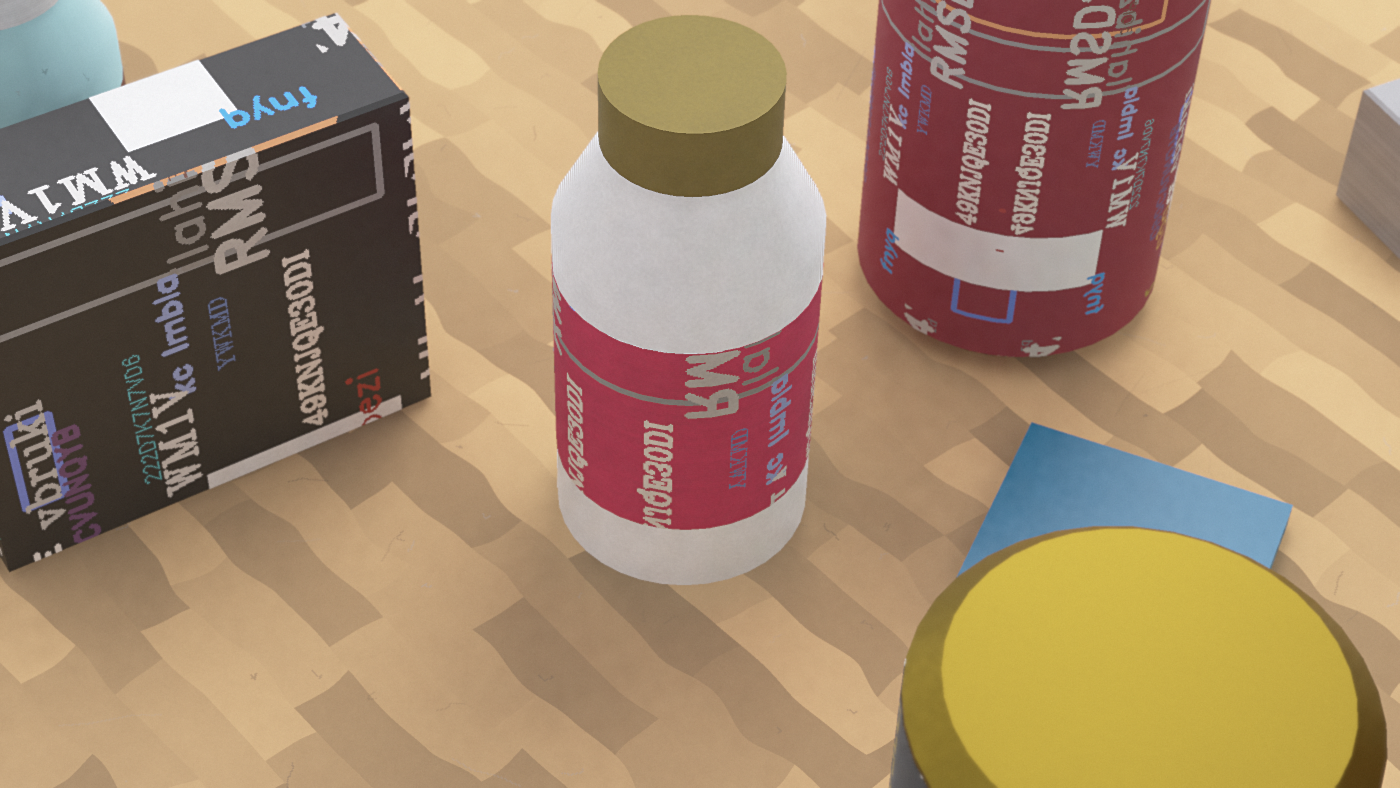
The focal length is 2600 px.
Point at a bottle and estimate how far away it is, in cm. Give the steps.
Pixel: (686, 308)
Endpoints: (552, 299), (820, 299)
Size in pixels = 820 - 552 = 268 px
True size ≈ 4.5 cm
Distance = focal length * true size / size in pixels = 2600 * 4.5 / 268 = 43.7 cm
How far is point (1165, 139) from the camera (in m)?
0.475
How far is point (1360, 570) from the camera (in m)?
0.472
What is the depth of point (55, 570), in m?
0.465
